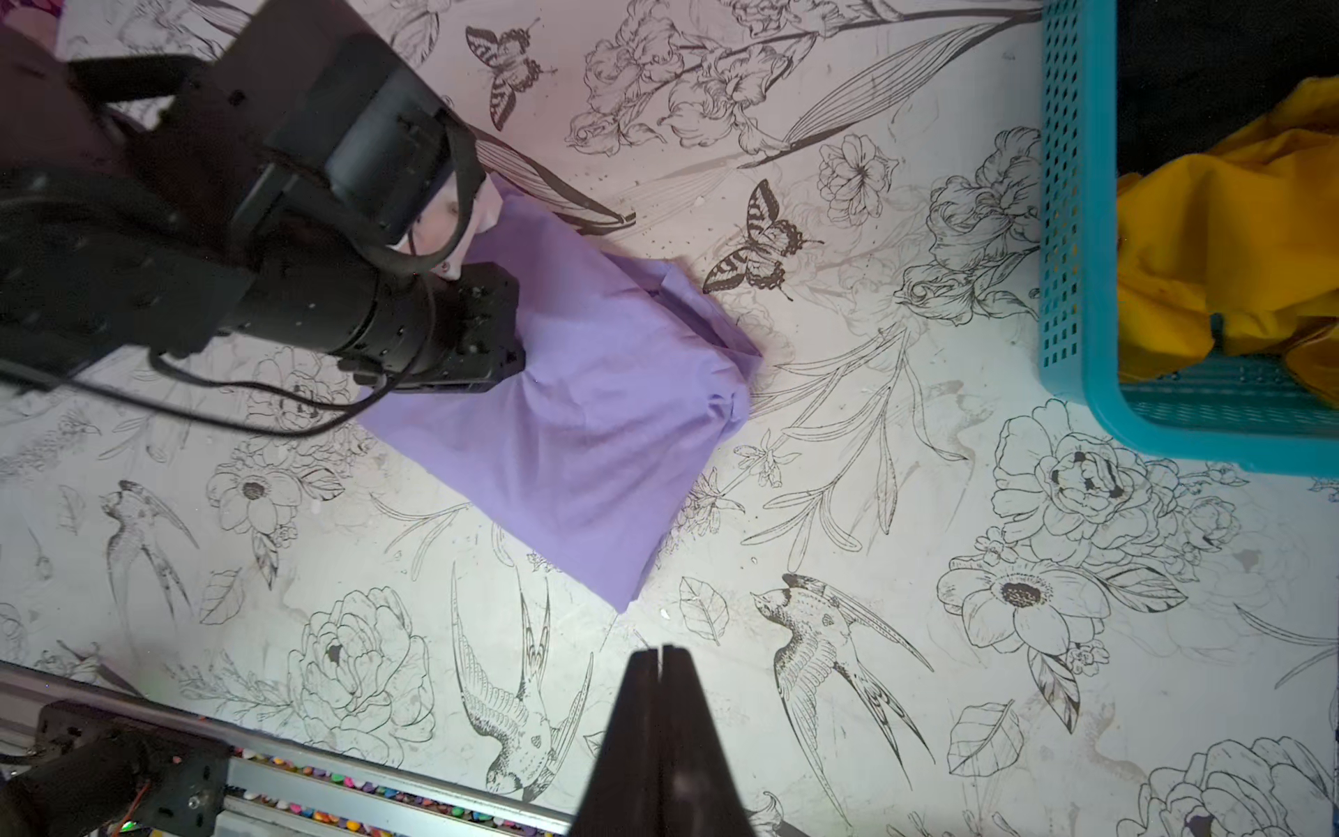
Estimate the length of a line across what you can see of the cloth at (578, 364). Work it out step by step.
Actual size ≈ 22.2 cm
Endpoints: (485, 513), (644, 260)
Size in the image = sqrt((644 - 485)^2 + (513 - 260)^2) = 299 px
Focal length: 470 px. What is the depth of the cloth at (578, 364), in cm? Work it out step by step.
Depth = focal length * actual size / size in the image = 470 * 22.2 / 299 = 34.9 cm
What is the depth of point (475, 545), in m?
0.377
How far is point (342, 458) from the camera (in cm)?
40.4
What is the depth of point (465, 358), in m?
0.263
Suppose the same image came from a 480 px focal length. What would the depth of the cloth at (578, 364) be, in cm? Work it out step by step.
Depth = focal length * actual size / size in the image = 480 * 22.2 / 299 = 35.6 cm
